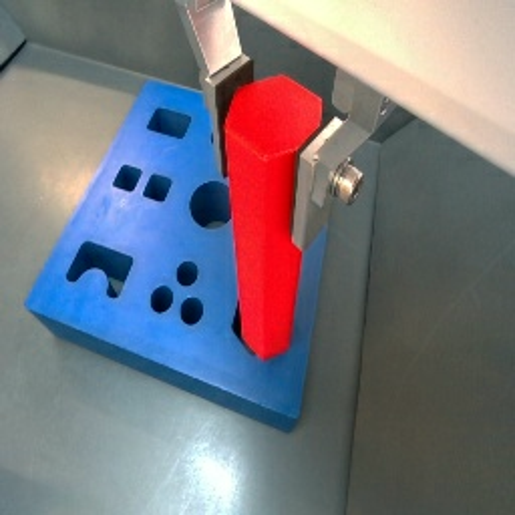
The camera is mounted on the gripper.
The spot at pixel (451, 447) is 2.5 inches above the work surface.
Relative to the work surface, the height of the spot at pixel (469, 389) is 2.9 inches.
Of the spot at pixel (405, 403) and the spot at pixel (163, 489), the spot at pixel (163, 489) is lower.
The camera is 11.0 inches above the work surface.
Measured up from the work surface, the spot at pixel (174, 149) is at 2.0 inches.
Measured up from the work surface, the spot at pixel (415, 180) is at 1.8 inches.
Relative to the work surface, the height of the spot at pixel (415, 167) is 1.8 inches.
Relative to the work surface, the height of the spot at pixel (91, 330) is 1.9 inches.
